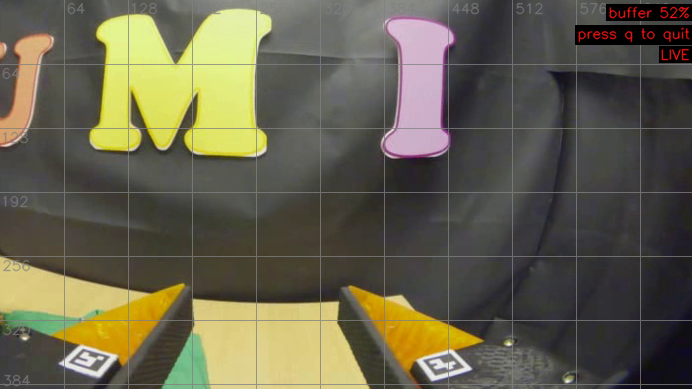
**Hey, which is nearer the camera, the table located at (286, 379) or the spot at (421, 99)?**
The table located at (286, 379)

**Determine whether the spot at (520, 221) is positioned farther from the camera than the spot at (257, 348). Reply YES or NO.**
YES

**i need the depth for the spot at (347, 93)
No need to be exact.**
Approximately 57 cm

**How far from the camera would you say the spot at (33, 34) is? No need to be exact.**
Approximately 34 cm

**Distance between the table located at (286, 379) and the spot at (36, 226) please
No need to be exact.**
Approximately 63 cm

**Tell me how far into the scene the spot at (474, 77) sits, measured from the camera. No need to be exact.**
Approximately 62 cm

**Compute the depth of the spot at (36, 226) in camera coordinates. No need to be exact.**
Approximately 44 cm

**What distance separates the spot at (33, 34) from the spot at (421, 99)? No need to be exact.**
Approximately 90 cm

